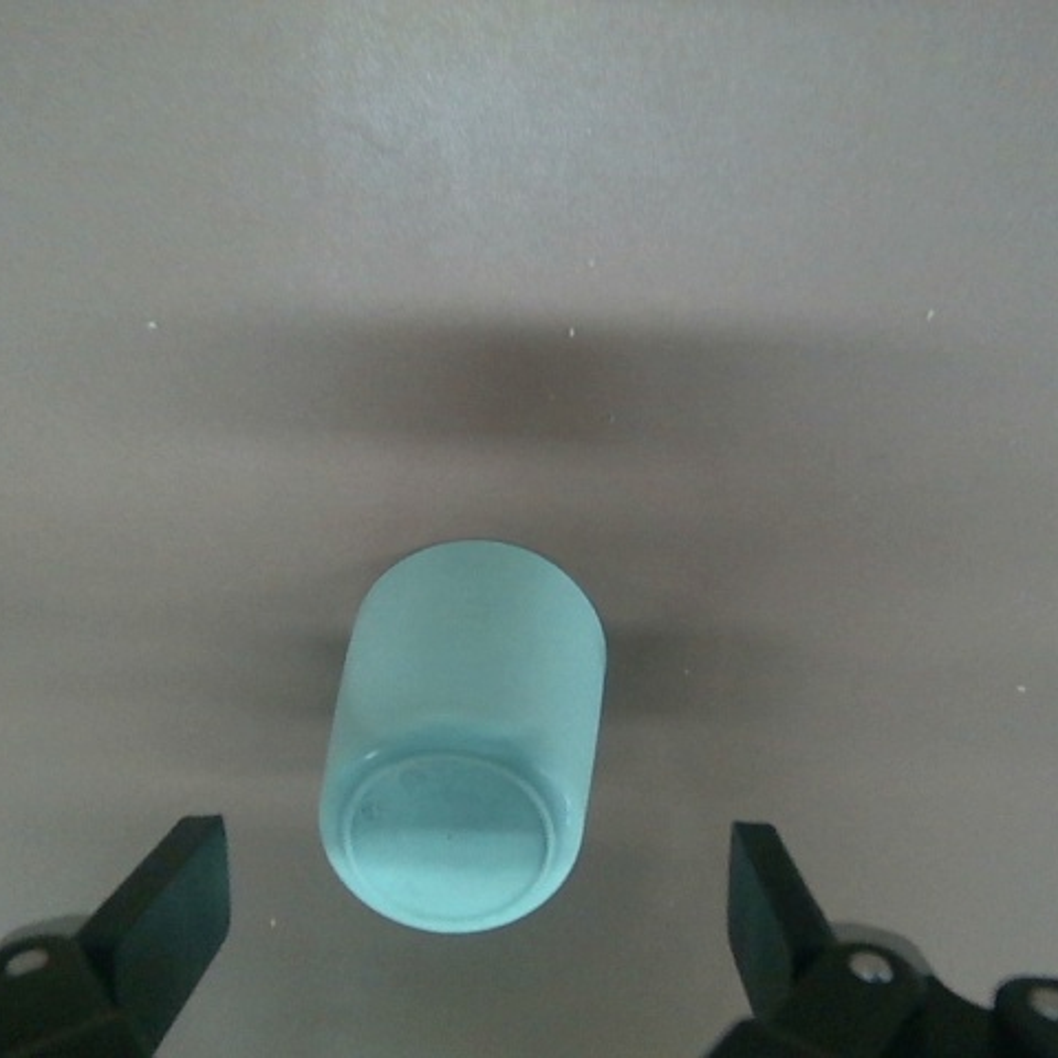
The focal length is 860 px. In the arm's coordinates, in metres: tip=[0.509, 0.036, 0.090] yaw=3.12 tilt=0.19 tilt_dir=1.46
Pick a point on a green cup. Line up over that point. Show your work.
Green cup: pixel (468, 761)
Going straight down, the gripper lands at: (491, 801)
Offset right in the picture ≈ -0.004 m
Offset up in the picture ≈ 0.009 m
Picture right, in the arm's axes = (cos(yaw), sin(yaw)) = (cos(3.12), sin(3.12)) = (-1.000, 0.022)
Picture up, in the arm's axes = (-sin(yaw), cos(yaw)) = (-0.022, -1.000)
Move = offset right × picture right + offset up × picture up = -0.004 × (-1.000, 0.022) + 0.009 × (-0.022, -1.000) = (0.004, -0.009) m
Target = tip + move = (0.509, 0.036) + (0.004, -0.009) = (0.513, 0.027) m
Length of the move = √(0.004² + (-0.009)²) = 0.010 m
Lined up before the move (within 0.02 m)? 0.010 < 0.02, so yes
